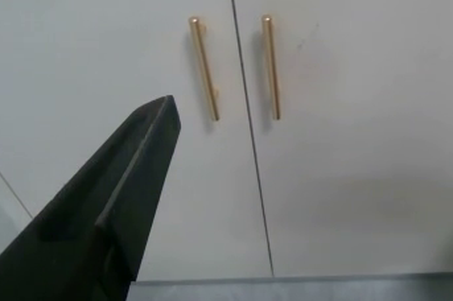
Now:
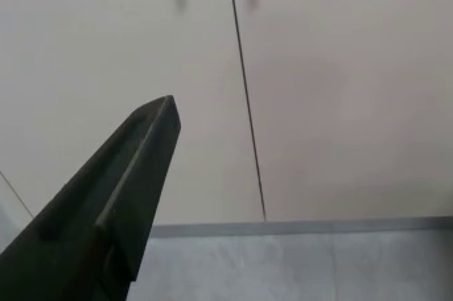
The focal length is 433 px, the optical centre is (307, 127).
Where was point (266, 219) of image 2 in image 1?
[273, 275]
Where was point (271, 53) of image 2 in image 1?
[280, 160]
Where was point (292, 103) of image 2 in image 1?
[297, 193]
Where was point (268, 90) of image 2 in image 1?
[278, 184]
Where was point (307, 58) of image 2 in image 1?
[310, 163]
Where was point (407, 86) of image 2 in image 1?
[393, 181]
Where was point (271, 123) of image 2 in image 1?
[279, 206]
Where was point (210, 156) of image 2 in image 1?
[228, 230]
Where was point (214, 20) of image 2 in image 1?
[235, 139]
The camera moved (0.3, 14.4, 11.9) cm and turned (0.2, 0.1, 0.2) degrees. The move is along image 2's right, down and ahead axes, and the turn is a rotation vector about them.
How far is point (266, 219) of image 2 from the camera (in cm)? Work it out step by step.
Same point in image 1: (273, 275)
Lens distortion: small
Corrected for the turn = (273, 275) rotated by (-0.2, -0.1, -0.2) degrees = (273, 277)
Shift in y = 277 - 219 = 58 px
Pixels from centre = 277 - 127 = 150 px
Depth = (focal length * move down - pixels from centre * move ahead) / shift = (433 * 14.4 - 150 * 11.9) / 58 = (6235.2 - 1785) / 58 = 4450.2 / 58 = 76.7 cm
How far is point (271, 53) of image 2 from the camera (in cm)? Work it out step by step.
Same point in image 1: (280, 160)
Lens distortion: small
Corrected for the turn = (280, 160) rotated by (-0.2, -0.1, -0.2) degrees = (279, 162)
Shift in y = 162 - 53 = 109 px
Pixels from centre = 162 - 127 = 35 px
Depth = (focal length * move down - pixels from centre * move ahead) / shift = (433 * 14.4 - 35 * 11.9) / 109 = (6235.2 - 416.5) / 109 = 5818.7 / 109 = 53.4 cm
